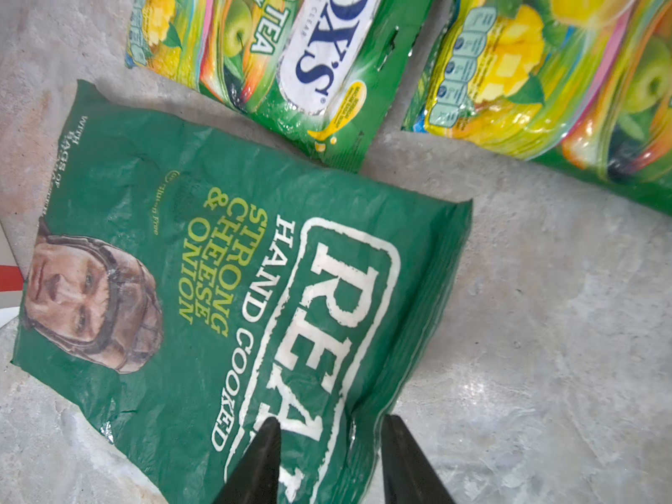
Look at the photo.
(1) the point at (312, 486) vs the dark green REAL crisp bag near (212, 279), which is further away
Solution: The dark green REAL crisp bag near (212, 279).
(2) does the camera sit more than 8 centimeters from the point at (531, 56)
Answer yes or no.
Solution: Yes.
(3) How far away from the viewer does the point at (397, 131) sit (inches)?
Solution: 6 inches.
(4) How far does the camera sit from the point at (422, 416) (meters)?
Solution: 0.15 meters.
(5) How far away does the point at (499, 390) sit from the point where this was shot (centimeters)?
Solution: 14 centimeters.
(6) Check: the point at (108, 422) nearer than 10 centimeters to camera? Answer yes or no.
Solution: No.
